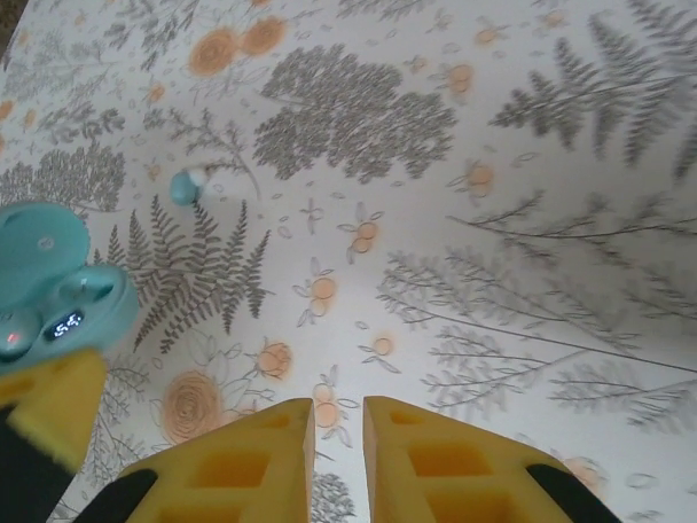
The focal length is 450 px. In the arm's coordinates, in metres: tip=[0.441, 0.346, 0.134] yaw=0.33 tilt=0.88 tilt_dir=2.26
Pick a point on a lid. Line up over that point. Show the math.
Lid: at (23, 247)
Where the gripper would land: (443, 415)
Gap right in the image ≈ -0.140 m
Gap up in the image ≈ 0.066 m
Image right, in the arm's axes = (cos(yaw), sin(yaw)) = (cos(0.33), sin(0.33)) = (0.946, 0.324)
Image up, in the arm's axes = (-sin(yaw), cos(yaw)) = (-0.324, 0.946)
Move = gap right · image right + gap up · image up = -0.140 · (0.946, 0.324) + 0.066 · (-0.324, 0.946) = (-0.154, 0.017) m
Target = tip + move = (0.441, 0.346) + (-0.154, 0.017) = (0.287, 0.363) m
Distance to move = √((-0.154)² + 0.017²) = 0.155 m
Already lined up (within 0.02 m)? 0.155 ≥ 0.02, so no
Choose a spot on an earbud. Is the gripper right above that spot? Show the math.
Earbud: at (15, 333)
Where the gripper would land: (443, 415)
Gap right in the image ≈ -0.133 m
Gap up in the image ≈ 0.031 m
Image right, in the arm's axes = (cos(yaw), sin(yaw)) = (cos(0.33), sin(0.33)) = (0.946, 0.324)
Image up, in the arm's axes = (-sin(yaw), cos(yaw)) = (-0.324, 0.946)
Move = gap right · image right + gap up · image up = -0.133 · (0.946, 0.324) + 0.031 · (-0.324, 0.946) = (-0.136, -0.014) m
Target = tip + move = (0.441, 0.346) + (-0.136, -0.014) = (0.305, 0.332) m
Distance to move = √((-0.136)² + (-0.014)²) = 0.137 m
Lined up (within 0.02 m)? 0.137 ≥ 0.02, so no
